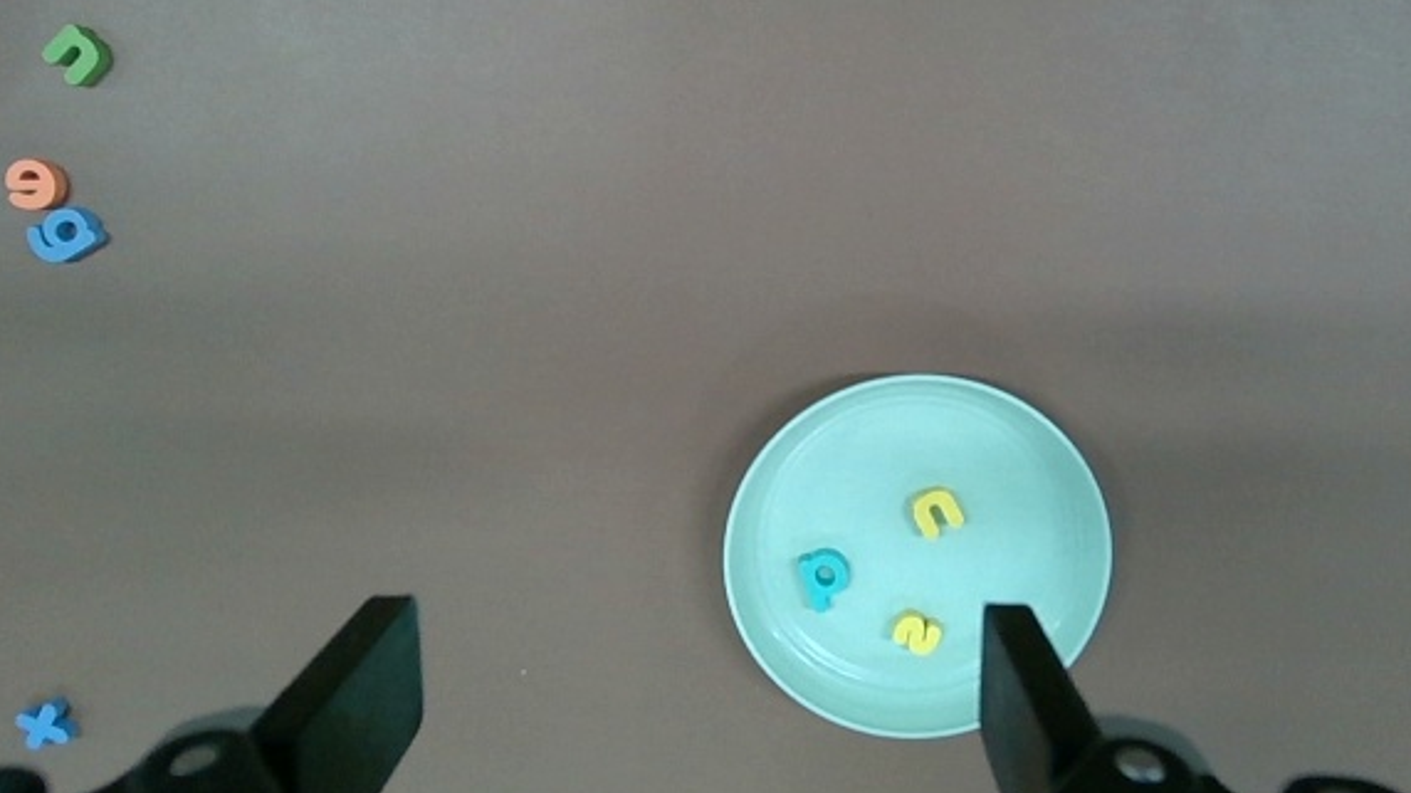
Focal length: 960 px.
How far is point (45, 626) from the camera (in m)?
0.531
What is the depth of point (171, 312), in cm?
50.1
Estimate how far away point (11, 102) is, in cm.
48.6
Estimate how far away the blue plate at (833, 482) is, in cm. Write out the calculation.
Real span ≈ 19.8 cm
Opposite edges: (760, 660), (1071, 442)
Apparent span = √((1071 - 760)² + (660 - 442)²) = 380 px
Distance from the camera = focal length · real span / apparent span = 960 · 19.8 / 380 = 50.0 cm
